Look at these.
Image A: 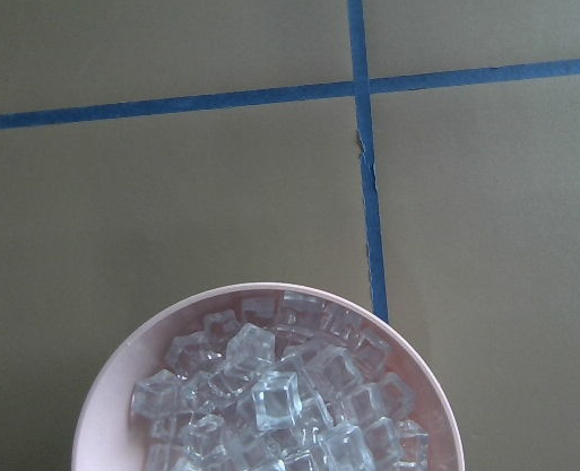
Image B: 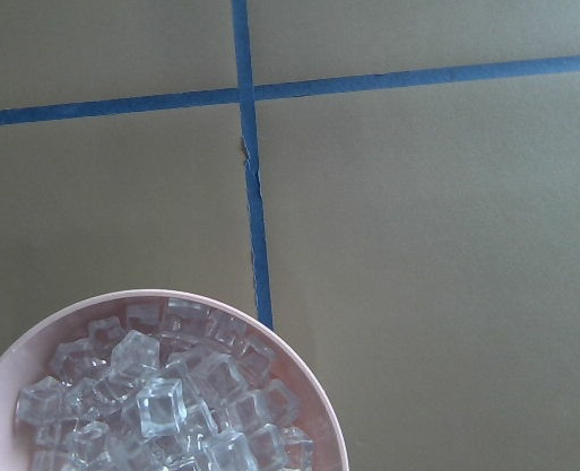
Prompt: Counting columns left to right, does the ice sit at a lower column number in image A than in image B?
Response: No

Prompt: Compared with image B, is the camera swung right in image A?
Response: No

